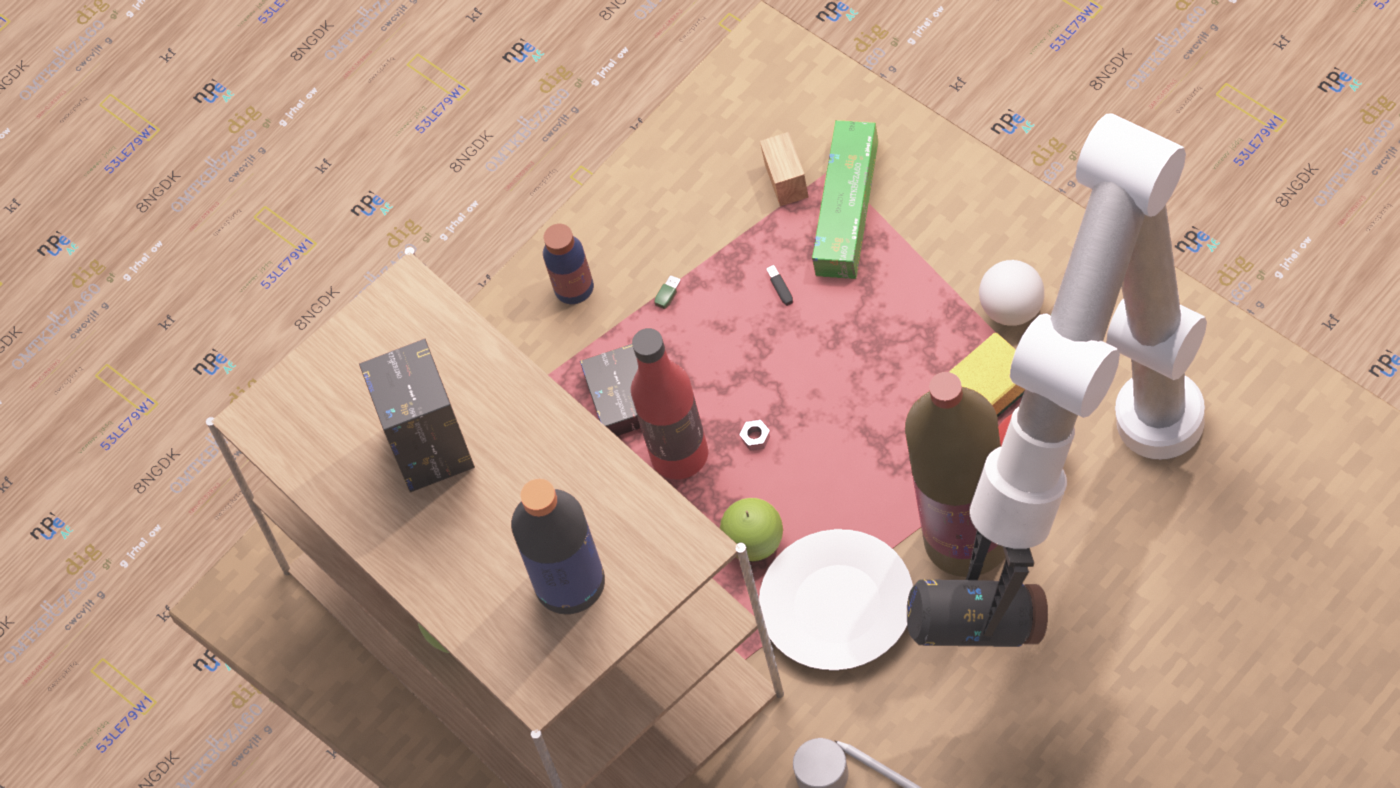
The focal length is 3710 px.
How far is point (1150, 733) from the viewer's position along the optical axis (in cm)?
356.5

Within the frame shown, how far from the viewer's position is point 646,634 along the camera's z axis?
3329 millimetres

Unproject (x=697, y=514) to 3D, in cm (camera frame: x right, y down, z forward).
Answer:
(-0.2, 11.0, 337.9)

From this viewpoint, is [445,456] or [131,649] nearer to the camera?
[445,456]

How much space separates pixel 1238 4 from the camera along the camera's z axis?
4.725 meters

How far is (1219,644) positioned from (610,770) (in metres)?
0.604

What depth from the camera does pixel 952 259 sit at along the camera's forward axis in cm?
385.0

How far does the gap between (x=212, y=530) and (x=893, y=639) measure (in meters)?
1.211

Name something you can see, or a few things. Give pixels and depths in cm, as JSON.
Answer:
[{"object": "jar", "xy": [968, 613], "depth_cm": 343.9}]

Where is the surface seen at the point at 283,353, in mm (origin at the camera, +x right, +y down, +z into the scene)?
(-523, -51, 4657)

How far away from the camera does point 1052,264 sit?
3.831 meters

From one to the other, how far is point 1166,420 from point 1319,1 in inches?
47.61

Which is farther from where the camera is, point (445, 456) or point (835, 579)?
point (835, 579)

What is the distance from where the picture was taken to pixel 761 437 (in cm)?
375.9

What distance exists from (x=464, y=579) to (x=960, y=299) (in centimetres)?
70.9

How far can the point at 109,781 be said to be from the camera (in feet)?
14.435

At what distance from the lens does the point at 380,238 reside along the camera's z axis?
15.490ft

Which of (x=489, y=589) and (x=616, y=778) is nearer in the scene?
(x=489, y=589)
